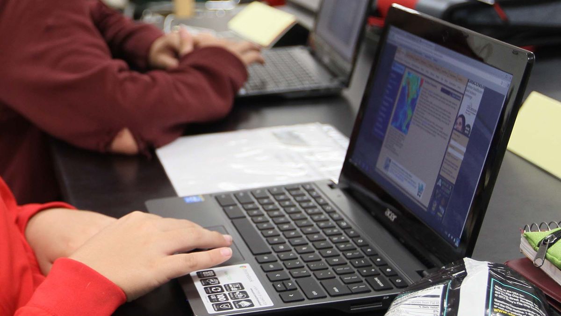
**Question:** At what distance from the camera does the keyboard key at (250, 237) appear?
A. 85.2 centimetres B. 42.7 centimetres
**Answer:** A

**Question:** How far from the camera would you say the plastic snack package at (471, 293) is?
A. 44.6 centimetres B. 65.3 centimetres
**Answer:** B

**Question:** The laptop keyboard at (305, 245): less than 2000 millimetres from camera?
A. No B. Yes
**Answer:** B

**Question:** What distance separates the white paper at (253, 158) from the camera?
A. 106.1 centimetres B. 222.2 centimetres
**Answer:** A

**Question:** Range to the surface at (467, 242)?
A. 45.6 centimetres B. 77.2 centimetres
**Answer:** B

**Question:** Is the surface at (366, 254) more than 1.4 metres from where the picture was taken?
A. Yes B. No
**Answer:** B

